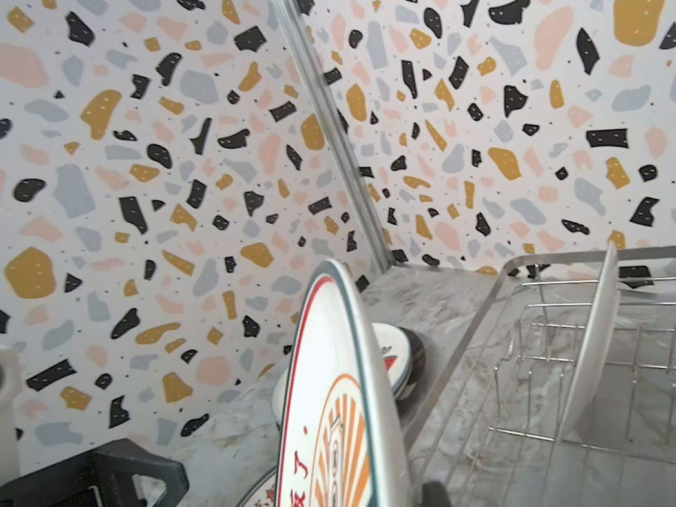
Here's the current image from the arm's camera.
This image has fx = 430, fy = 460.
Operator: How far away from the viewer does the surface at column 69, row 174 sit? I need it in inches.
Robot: 27.7 inches
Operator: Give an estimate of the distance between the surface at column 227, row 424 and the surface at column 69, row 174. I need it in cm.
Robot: 41.5 centimeters
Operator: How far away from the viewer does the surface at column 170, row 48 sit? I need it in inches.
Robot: 30.2 inches
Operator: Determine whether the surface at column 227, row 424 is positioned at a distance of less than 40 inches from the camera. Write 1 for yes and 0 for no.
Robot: 1
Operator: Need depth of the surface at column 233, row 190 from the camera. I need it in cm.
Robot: 83.0 centimeters
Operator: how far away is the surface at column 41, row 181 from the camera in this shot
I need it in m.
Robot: 0.689 meters
